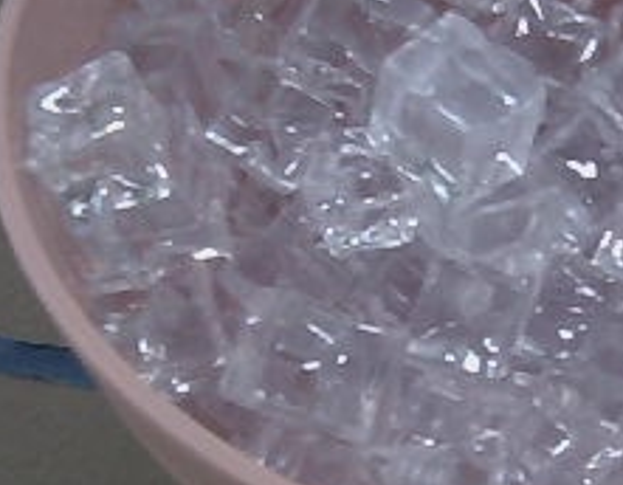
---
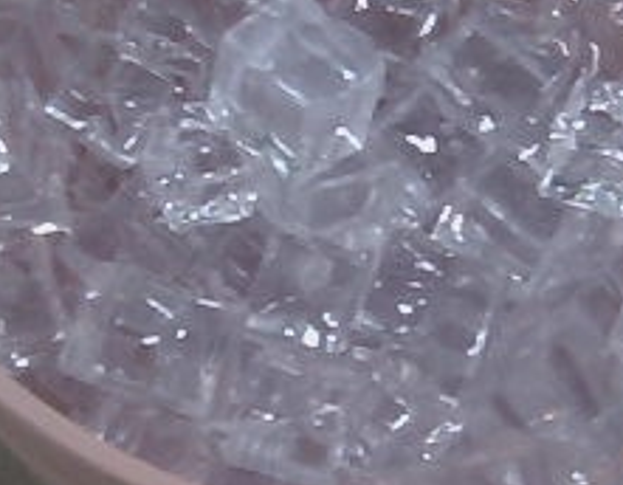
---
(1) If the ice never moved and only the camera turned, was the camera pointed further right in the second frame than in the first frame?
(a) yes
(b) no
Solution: (a)
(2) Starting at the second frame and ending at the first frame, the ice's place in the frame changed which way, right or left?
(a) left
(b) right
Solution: (b)
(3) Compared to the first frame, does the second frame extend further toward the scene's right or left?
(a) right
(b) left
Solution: (a)
